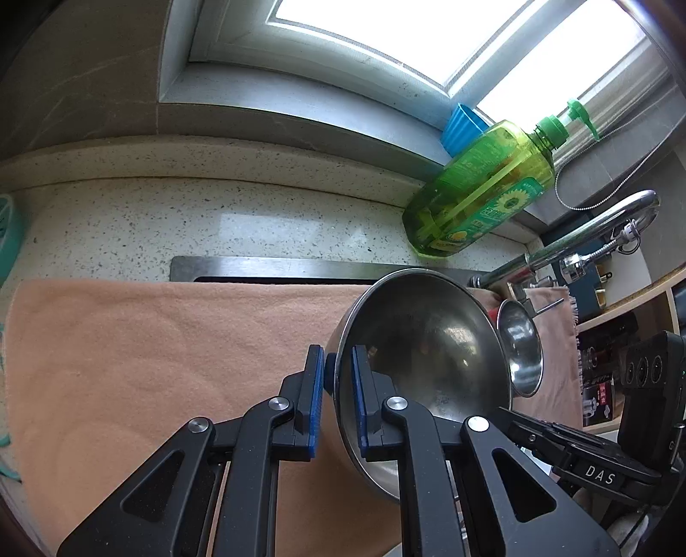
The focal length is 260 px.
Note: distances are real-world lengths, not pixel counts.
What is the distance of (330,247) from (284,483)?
0.225m

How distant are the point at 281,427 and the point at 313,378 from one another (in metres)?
0.024

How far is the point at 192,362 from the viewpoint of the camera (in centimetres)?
14.8

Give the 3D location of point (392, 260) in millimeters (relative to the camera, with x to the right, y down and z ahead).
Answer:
(66, -29, 312)

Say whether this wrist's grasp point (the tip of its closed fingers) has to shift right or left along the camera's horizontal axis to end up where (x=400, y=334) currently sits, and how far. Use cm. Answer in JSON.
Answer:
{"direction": "right", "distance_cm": 4.2}

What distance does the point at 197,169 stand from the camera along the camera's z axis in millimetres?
224

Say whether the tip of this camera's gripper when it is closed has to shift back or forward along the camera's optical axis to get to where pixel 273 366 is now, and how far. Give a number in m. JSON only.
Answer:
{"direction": "forward", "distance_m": 0.041}

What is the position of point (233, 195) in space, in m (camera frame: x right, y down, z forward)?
(-0.109, -0.093, 0.249)

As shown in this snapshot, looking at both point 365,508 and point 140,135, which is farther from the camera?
point 140,135

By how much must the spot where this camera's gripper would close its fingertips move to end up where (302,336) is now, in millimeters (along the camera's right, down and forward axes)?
(-26, 3, 60)

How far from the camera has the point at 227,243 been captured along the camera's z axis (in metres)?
0.227

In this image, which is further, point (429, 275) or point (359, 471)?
point (429, 275)

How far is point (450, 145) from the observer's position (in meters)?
0.325

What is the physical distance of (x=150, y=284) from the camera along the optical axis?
0.153 m

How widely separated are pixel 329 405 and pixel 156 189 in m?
0.259

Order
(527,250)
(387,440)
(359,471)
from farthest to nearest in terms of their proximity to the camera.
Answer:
(527,250), (359,471), (387,440)

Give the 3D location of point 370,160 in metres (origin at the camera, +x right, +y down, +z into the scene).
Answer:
(0.037, -0.144, 0.280)

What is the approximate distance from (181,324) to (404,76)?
391mm

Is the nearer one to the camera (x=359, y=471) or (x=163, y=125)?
(x=359, y=471)

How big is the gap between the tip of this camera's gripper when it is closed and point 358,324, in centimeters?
2.9

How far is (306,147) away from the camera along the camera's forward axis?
24.9cm

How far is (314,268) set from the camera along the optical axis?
0.253 metres

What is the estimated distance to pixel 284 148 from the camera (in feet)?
0.785

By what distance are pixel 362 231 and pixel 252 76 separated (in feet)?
0.751

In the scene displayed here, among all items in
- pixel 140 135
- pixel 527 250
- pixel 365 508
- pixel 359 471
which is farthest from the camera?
pixel 527 250

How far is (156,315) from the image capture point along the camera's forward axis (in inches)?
5.81

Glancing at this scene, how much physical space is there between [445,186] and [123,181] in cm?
36.4
